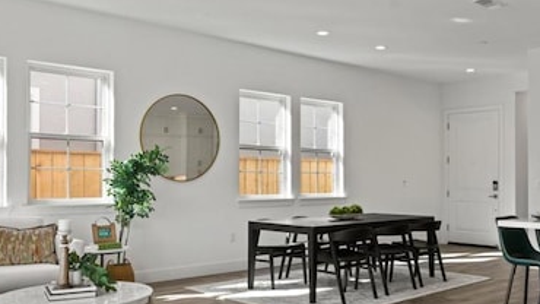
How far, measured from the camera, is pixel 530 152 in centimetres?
688

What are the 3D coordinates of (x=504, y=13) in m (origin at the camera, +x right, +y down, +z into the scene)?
(2.29, -1.35, 5.59)

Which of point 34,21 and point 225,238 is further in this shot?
point 225,238

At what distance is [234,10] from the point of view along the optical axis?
588 centimetres

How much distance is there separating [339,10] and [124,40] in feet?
7.44

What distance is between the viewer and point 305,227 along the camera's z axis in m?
5.25

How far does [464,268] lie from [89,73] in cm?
482

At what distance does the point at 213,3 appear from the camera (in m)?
5.66

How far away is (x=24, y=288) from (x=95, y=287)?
2.94 ft

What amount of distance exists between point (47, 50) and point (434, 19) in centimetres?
376

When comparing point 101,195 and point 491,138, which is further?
point 491,138

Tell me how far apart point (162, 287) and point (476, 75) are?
5.67 metres

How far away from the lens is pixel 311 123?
8.23 metres

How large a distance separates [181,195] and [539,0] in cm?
418

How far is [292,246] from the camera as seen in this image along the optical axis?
6.02 m

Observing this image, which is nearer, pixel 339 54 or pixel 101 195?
pixel 101 195

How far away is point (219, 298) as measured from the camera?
5.49 meters

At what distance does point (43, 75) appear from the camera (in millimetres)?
6038

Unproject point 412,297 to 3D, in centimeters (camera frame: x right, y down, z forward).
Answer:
(133, 136, 536)

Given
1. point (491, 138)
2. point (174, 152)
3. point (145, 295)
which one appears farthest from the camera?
point (491, 138)

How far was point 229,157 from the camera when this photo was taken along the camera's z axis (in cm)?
717

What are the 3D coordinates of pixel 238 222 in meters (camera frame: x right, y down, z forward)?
(-0.37, 0.86, 7.20)

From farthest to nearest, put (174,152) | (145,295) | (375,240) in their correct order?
(174,152)
(375,240)
(145,295)
